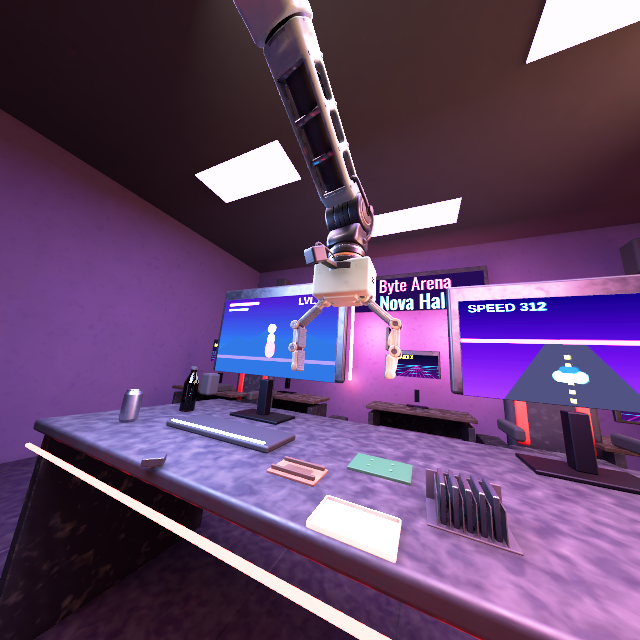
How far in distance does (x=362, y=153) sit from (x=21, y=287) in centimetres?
336.7

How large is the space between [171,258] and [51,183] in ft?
4.100

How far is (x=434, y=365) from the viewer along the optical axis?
2453mm

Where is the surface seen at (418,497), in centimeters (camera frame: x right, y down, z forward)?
(21.5, 38.8, 49.1)

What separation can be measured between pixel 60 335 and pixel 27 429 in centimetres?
87.4

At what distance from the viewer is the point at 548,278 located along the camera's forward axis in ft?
9.677

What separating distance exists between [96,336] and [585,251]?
5.984 metres

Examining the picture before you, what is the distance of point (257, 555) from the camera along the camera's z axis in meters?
1.198

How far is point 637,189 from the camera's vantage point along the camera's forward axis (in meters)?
2.268

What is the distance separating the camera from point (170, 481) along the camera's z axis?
1.643 ft

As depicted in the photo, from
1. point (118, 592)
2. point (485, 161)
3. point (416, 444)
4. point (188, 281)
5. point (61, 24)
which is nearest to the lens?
point (416, 444)

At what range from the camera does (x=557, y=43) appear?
4.372 ft

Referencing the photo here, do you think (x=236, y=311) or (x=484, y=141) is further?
(x=484, y=141)

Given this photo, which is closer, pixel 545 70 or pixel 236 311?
pixel 236 311

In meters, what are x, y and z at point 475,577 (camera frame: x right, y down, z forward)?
(0.210, 0.347, 0.303)

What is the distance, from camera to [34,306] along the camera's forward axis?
83.02 inches

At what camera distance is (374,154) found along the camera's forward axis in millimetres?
2112

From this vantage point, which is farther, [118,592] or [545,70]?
[545,70]

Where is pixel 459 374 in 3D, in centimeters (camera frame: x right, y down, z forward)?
(54.0, 21.1, 86.9)

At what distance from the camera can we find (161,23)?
1.383 meters

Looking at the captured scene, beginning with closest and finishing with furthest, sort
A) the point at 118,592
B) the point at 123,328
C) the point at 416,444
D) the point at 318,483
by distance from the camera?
the point at 318,483
the point at 416,444
the point at 118,592
the point at 123,328

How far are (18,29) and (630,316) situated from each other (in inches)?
140.42

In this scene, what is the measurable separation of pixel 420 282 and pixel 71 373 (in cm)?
442.9
